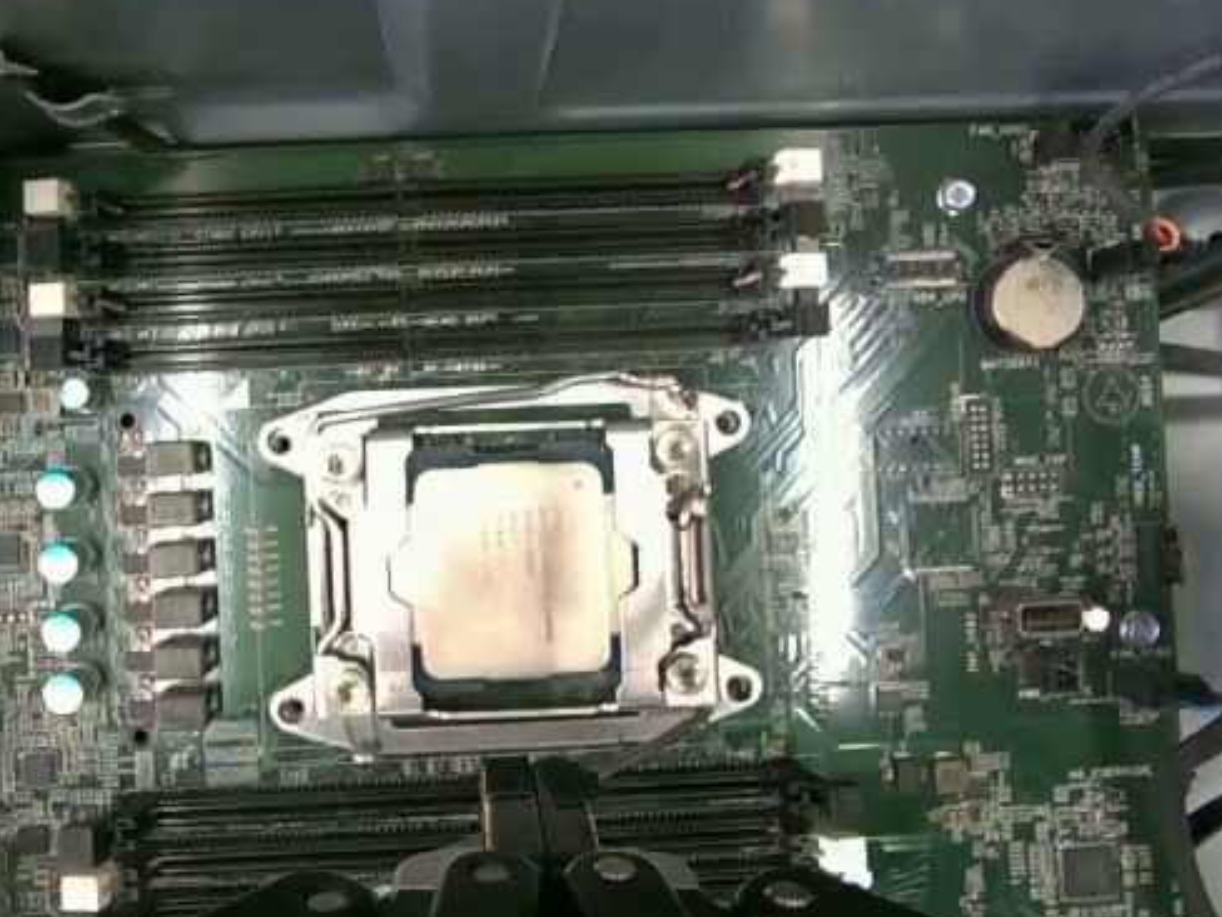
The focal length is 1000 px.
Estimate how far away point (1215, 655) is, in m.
0.226
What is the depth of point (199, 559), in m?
0.203
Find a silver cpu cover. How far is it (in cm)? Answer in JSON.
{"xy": [509, 537], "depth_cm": 20.1}
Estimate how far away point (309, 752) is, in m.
0.207
